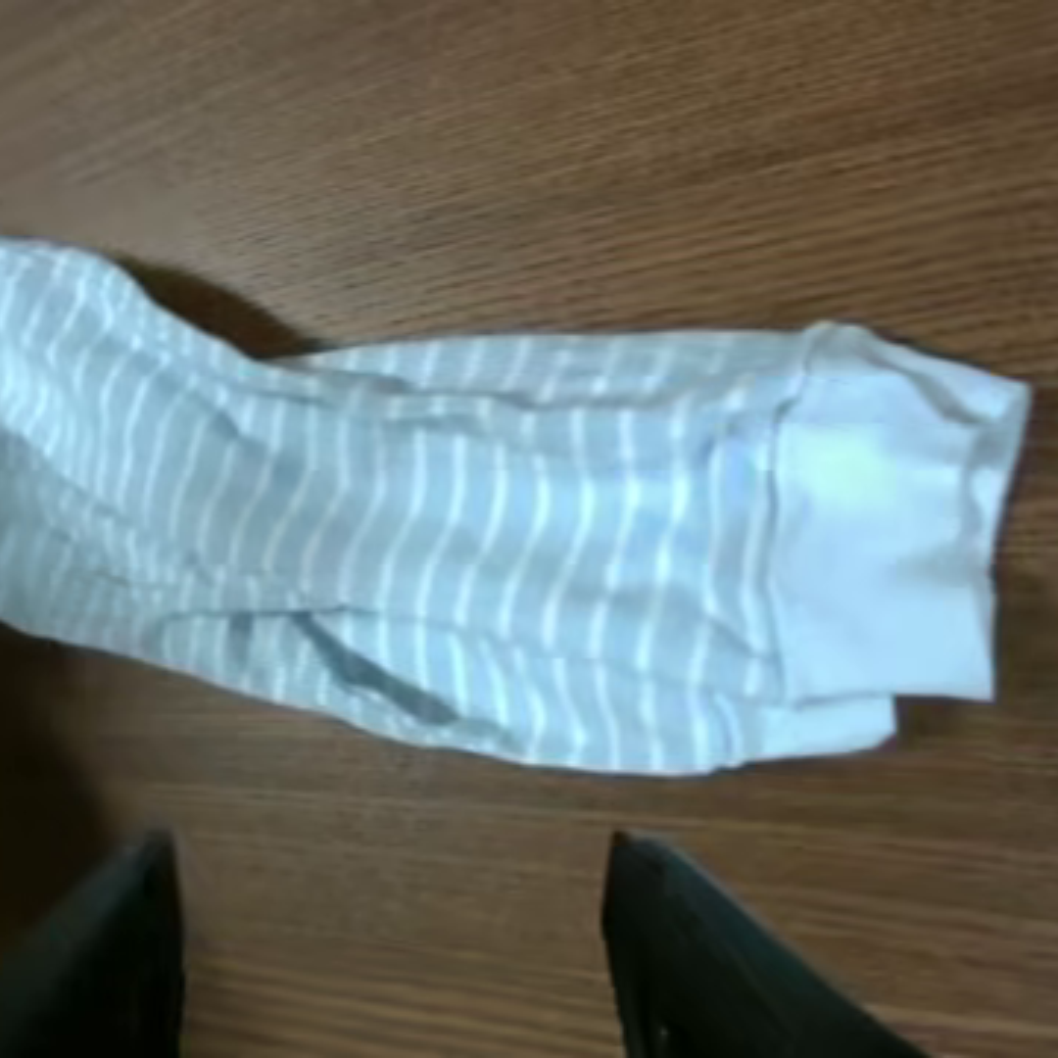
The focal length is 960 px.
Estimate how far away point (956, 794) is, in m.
0.18
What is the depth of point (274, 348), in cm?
25.2
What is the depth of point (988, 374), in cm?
17.5
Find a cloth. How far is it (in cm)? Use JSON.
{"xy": [606, 553], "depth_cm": 20.4}
